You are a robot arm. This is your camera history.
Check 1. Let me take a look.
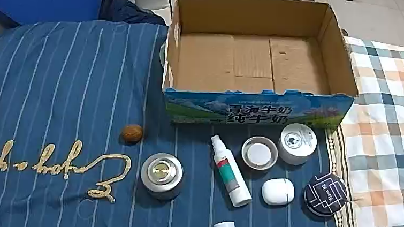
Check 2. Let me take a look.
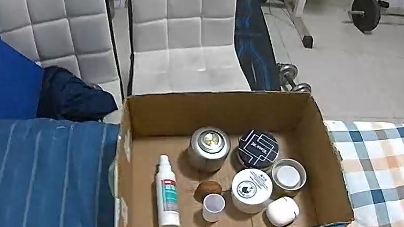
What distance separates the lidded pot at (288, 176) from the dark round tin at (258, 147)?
7.2 cm.
